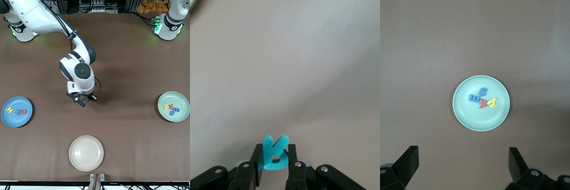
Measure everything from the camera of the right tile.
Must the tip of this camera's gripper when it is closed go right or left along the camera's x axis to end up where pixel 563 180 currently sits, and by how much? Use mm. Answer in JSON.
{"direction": "right", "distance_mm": 67}

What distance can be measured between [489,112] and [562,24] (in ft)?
1.265

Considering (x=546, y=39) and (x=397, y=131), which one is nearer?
(x=546, y=39)

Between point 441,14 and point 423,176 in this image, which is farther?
point 423,176

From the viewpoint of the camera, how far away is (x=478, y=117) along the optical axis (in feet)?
1.855

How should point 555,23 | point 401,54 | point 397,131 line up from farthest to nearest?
point 397,131 > point 401,54 > point 555,23

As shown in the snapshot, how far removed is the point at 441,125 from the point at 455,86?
0.529ft

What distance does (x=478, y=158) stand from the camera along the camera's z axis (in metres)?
0.592

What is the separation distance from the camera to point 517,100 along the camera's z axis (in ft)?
1.820

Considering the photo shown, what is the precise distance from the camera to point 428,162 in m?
0.605

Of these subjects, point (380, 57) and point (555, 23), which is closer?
point (555, 23)

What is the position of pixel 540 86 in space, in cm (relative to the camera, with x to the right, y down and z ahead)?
(23.4, -3.0, 54.5)

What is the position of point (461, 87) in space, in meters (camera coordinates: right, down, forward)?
(-0.048, -0.027, 0.540)

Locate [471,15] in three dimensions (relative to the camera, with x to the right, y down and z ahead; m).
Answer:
(-0.013, -0.270, 0.523)

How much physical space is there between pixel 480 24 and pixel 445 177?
23.49 inches

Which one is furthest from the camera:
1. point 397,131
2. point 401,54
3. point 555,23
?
point 397,131

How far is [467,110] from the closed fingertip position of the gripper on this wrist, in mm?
402

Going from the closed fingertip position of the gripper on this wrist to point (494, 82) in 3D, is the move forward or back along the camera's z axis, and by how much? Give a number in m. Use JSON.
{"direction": "forward", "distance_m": 0.374}

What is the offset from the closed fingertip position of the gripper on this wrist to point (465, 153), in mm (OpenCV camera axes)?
(-26, 165, 429)

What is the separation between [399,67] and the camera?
0.558 m

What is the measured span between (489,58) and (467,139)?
0.312 metres

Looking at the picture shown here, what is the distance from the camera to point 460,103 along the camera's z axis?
558 mm

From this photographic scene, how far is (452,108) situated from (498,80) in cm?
19.7

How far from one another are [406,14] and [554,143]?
0.710 meters

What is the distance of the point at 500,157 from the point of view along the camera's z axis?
1.928 ft

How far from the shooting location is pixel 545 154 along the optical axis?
1.897 feet

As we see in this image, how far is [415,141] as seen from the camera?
1.953 feet
